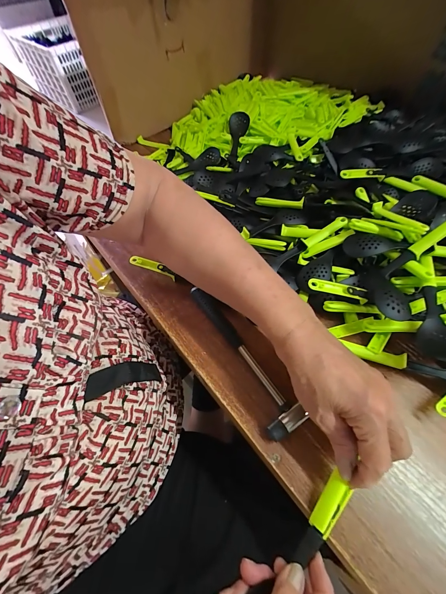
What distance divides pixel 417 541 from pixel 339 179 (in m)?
0.457

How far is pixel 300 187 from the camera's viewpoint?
0.446 metres

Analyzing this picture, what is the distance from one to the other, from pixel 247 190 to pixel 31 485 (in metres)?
0.455

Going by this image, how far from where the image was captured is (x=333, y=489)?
0.228 meters

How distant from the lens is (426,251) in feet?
1.063

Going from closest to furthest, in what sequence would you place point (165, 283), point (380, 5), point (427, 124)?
point (165, 283) → point (427, 124) → point (380, 5)

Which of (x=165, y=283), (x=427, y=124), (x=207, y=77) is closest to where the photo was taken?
(x=165, y=283)

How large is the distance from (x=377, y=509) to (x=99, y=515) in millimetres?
276

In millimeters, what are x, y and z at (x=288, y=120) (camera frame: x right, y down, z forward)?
(134, -360, 521)

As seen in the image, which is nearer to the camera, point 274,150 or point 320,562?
point 320,562

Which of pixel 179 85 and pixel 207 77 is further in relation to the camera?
pixel 207 77

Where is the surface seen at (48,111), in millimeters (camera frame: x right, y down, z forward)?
(-125, -133, 183)

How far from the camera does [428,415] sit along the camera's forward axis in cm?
27.5

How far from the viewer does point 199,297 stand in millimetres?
346

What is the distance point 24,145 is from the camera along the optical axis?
0.557 feet

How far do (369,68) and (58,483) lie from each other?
1201mm

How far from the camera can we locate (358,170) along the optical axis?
39.3 centimetres

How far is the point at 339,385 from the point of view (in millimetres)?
203

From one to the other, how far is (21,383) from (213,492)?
0.312 metres

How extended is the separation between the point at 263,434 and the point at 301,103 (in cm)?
63.7

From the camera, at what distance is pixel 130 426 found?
0.902 ft

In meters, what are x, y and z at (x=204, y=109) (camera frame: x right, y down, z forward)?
(-0.042, -0.434, 0.591)

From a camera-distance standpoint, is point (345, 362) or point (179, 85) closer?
point (345, 362)
